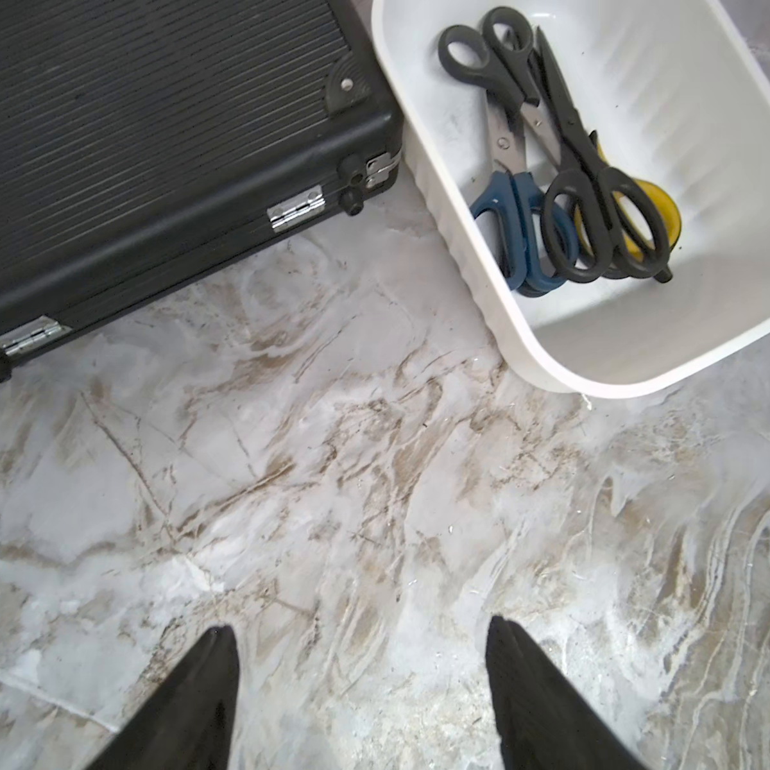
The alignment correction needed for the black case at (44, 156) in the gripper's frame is 0.16 m to the left and 0.09 m up.
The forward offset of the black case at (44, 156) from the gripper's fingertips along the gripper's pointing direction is 0.18 m.
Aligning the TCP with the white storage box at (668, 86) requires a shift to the right.
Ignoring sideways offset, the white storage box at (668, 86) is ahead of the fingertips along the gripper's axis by 0.24 m.
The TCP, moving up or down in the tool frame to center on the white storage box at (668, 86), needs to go 0.13 m up.
